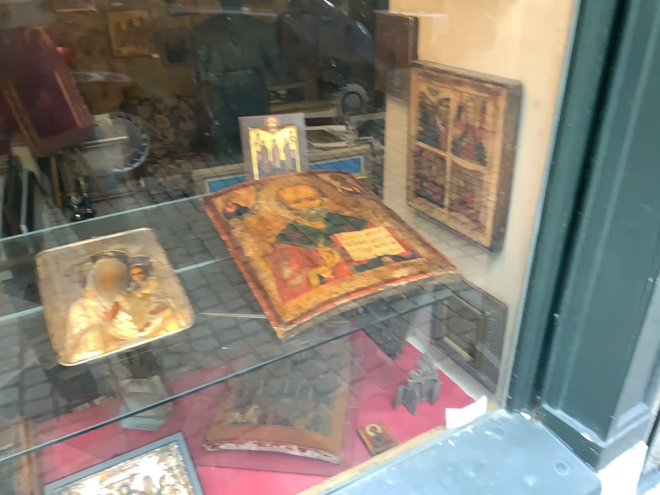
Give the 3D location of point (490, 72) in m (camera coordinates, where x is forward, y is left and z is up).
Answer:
(1.05, -0.32, 0.34)

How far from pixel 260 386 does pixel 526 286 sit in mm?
563

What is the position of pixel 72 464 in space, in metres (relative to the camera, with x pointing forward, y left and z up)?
(1.11, 0.51, -0.43)

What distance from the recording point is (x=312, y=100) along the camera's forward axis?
718mm

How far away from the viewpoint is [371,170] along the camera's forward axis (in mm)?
838

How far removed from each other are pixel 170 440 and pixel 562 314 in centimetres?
83

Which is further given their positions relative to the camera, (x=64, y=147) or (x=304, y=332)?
(x=304, y=332)

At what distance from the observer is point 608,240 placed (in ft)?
3.26

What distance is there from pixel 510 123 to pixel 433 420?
678 mm

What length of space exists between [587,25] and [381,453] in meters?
0.89

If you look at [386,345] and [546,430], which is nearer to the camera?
[386,345]

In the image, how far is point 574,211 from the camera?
3.33ft

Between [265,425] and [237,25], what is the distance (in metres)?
0.69

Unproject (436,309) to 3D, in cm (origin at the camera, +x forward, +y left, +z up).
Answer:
(104, -21, -12)

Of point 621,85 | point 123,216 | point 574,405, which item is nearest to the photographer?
point 123,216

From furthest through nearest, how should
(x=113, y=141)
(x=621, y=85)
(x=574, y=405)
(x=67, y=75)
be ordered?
(x=574, y=405) > (x=621, y=85) > (x=113, y=141) > (x=67, y=75)

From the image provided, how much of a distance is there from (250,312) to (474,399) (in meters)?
0.73

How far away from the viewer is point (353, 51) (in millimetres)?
714

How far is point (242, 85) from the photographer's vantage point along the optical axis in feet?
2.17

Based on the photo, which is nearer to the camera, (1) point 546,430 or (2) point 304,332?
(2) point 304,332

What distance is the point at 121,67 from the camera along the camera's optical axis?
0.59 meters

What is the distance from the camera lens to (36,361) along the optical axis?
0.70 metres

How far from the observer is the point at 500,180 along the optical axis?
1.09m
